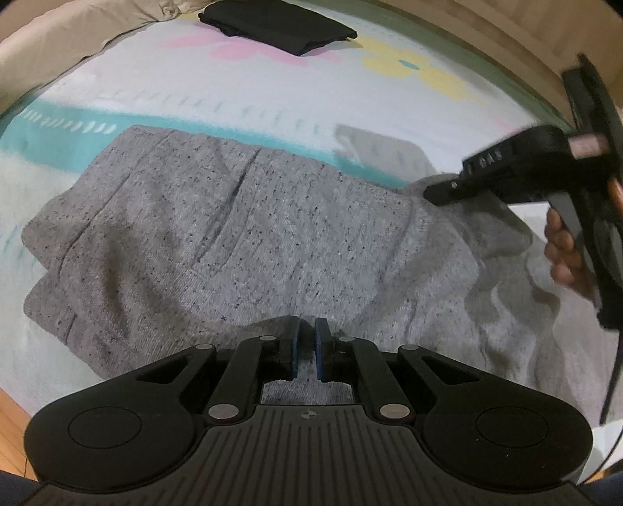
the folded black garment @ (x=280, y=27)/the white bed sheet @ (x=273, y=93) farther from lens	the folded black garment
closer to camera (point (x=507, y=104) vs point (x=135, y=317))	point (x=135, y=317)
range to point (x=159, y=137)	177 millimetres
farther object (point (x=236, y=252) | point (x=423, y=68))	point (x=423, y=68)
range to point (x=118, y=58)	298 millimetres
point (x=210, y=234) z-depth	159 millimetres
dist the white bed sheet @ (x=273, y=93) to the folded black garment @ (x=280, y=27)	226 millimetres
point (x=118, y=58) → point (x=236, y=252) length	455 millimetres
